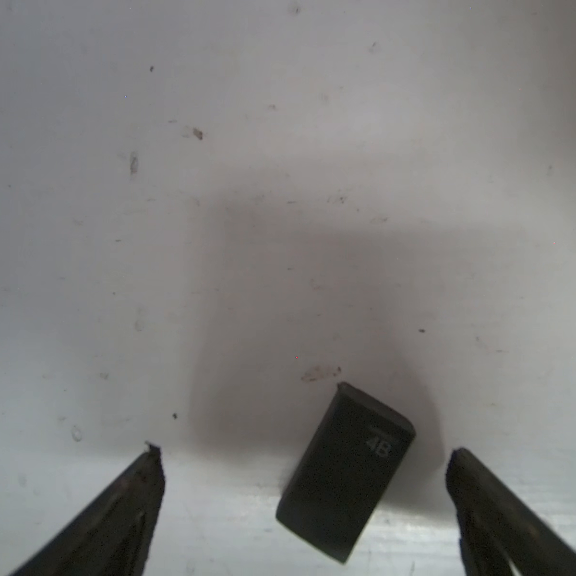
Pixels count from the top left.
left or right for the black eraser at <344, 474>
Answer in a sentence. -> The lateral correction needed for the black eraser at <344, 474> is to the right.
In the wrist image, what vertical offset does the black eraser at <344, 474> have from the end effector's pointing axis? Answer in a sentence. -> The vertical component of the black eraser at <344, 474>'s offset from the gripper axis, in the wrist image, is 0.5 cm down.
